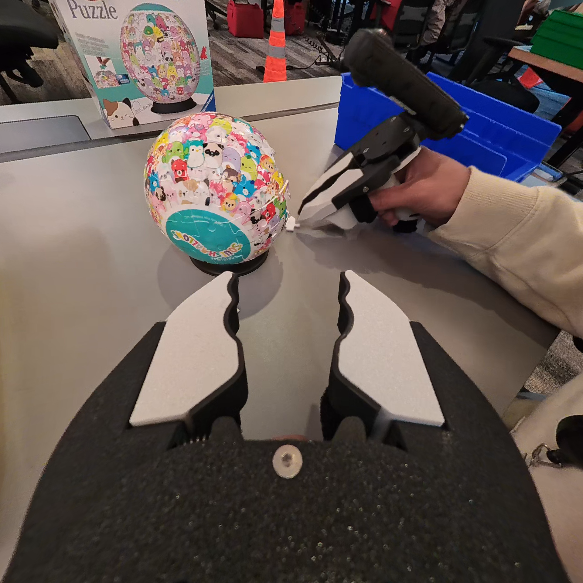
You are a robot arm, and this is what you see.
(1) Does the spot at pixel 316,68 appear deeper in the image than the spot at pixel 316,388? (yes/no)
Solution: yes
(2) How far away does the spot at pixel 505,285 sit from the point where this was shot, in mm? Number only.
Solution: 292
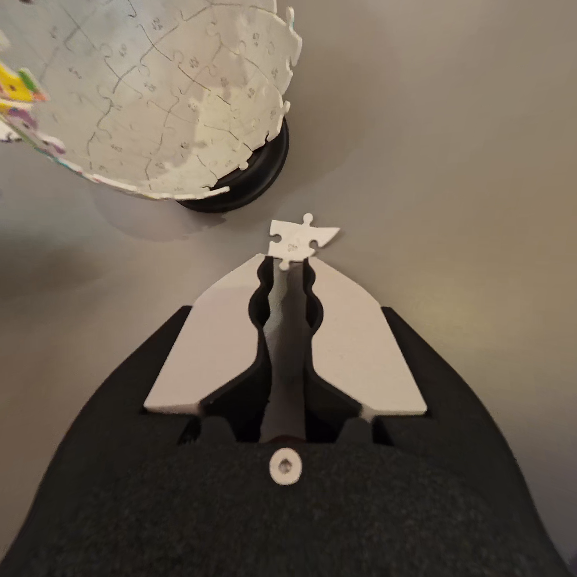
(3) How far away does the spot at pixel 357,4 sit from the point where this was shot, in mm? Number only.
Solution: 175
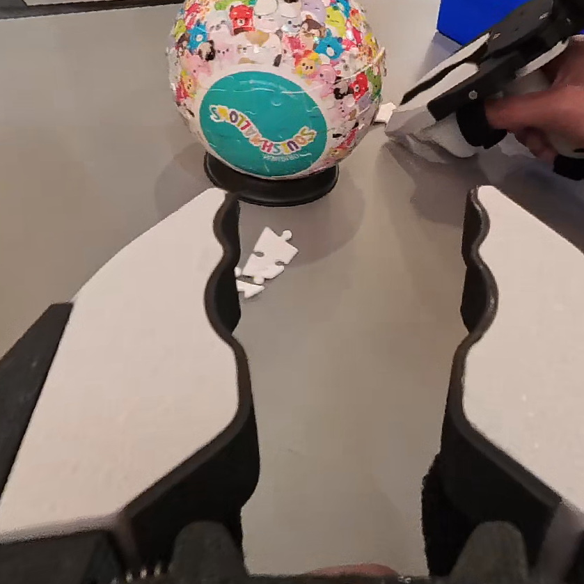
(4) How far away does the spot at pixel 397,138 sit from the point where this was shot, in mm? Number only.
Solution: 423
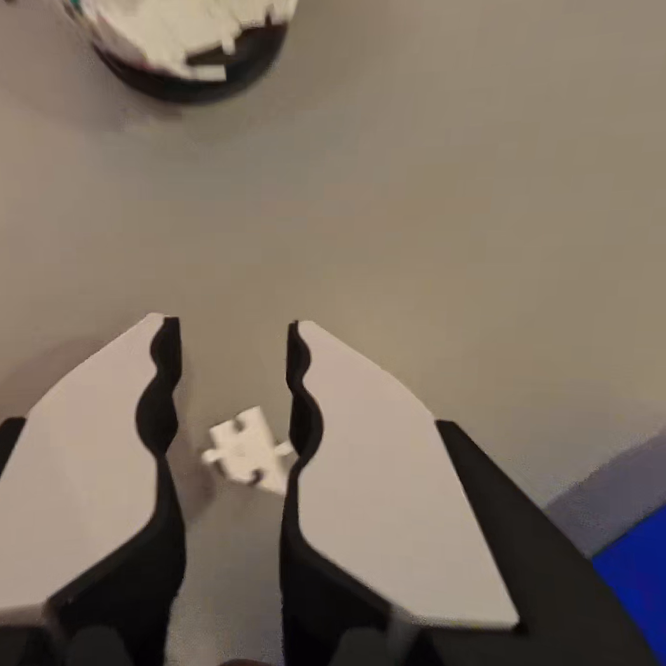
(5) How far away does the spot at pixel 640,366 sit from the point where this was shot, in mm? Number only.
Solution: 277
